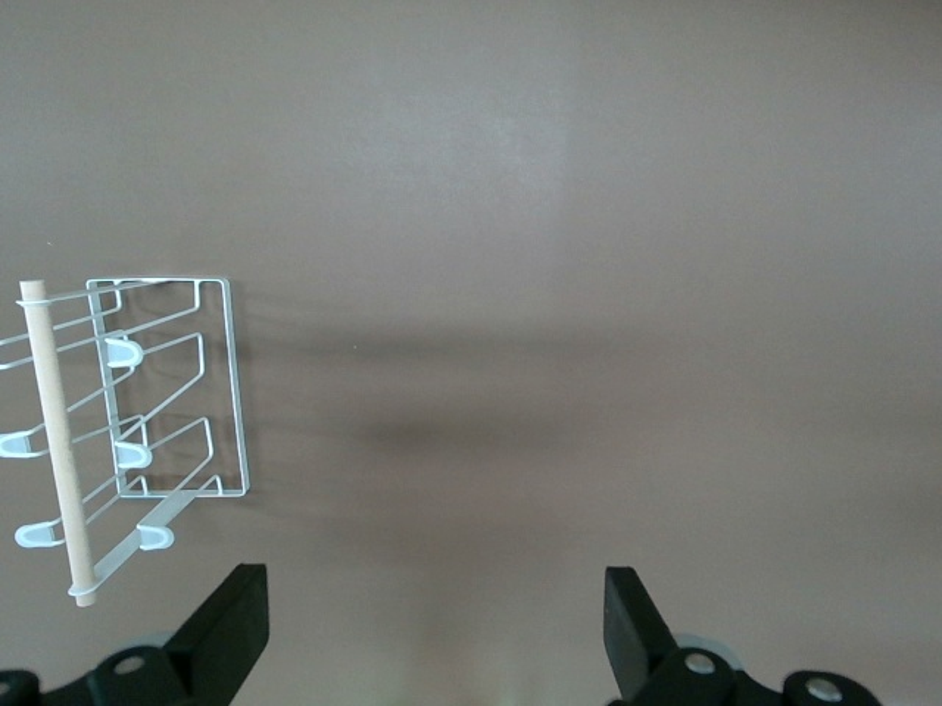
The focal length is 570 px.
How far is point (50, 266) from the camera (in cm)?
54.4
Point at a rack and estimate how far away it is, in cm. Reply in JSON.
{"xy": [149, 327], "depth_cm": 55.9}
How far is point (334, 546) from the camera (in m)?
0.619
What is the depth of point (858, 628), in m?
0.647
